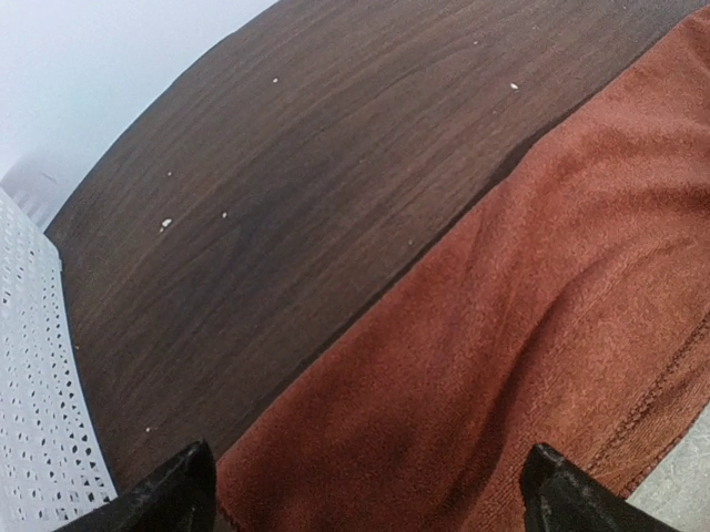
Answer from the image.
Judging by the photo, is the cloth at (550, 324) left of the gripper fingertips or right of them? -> right
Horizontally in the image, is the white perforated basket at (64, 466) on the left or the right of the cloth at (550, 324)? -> left
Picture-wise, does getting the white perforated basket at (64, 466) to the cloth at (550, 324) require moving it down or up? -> up
